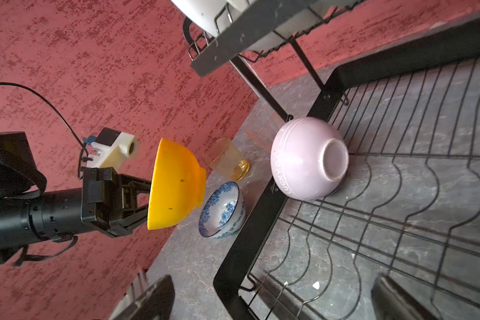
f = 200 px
Q1. If the gripper picked up the lilac bowl located at 308,160, would it bring it closer to the camera or farther from the camera to place it at the blue-and-white bowl located at 222,206?
A1. Farther

Q2. In terms of the image's left and right, which way does the lilac bowl located at 308,160 go to reach the blue-and-white bowl located at 222,206?
A2. Left

Q3. In this wrist camera shot, should the yellow bowl located at 178,182 be moved to the right or to the left to line up with the gripper?
A3. Right

